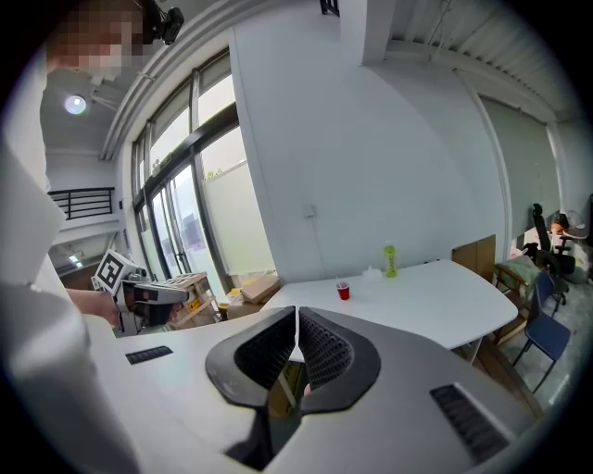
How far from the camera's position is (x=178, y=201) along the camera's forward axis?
160.3 cm

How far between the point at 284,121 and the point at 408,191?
3.388 ft

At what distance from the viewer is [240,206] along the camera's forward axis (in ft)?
4.66

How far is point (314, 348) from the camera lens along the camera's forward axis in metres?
0.08

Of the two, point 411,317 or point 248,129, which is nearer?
point 411,317

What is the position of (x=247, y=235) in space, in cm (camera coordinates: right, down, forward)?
(-54.6, -2.5, 145.2)

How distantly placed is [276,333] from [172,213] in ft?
7.95

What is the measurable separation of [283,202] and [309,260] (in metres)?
0.47

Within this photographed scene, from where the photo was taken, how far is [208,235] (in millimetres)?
1515

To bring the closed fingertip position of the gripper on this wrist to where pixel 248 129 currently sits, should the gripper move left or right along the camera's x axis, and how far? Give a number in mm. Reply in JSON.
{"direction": "left", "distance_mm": 405}

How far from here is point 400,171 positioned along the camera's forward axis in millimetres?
777

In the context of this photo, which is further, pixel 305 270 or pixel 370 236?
pixel 305 270

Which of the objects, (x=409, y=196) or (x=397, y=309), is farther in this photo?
(x=409, y=196)

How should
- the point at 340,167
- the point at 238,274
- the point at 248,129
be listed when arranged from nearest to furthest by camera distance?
1. the point at 340,167
2. the point at 248,129
3. the point at 238,274

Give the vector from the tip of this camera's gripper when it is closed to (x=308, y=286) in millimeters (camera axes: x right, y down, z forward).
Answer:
(69, 269, 789)

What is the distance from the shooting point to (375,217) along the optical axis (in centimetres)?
86.8

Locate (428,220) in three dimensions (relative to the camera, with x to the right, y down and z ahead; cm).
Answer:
(92.0, -12.2, 77.8)

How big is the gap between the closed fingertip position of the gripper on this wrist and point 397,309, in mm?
591

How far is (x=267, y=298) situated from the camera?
908 millimetres

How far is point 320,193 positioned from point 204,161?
164.5cm

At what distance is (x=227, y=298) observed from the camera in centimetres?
135.2

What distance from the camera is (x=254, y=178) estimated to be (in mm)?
1000

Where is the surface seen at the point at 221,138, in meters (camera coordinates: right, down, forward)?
(-0.947, -1.232, 1.384)

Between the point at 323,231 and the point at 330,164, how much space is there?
47.3cm

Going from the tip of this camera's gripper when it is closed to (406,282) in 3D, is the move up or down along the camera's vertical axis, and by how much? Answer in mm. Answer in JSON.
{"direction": "down", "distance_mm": 177}

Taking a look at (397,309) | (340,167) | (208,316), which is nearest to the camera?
(397,309)

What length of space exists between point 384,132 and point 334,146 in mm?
383
